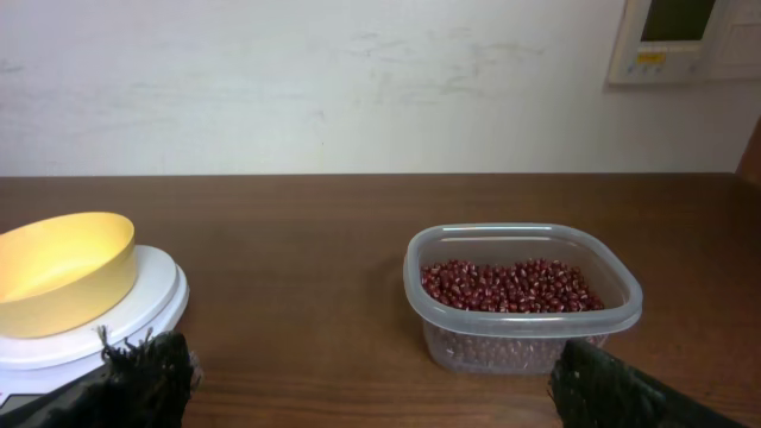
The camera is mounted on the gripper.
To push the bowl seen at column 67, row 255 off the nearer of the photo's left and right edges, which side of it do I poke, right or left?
right
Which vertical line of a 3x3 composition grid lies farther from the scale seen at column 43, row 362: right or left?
right
